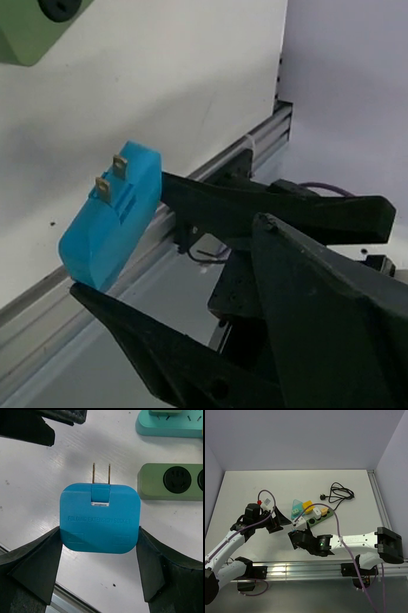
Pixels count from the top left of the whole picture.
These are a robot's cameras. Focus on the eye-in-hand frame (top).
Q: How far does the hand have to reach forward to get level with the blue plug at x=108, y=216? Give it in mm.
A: 26 millimeters from the fingertips.
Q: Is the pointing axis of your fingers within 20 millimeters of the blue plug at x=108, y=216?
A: nope
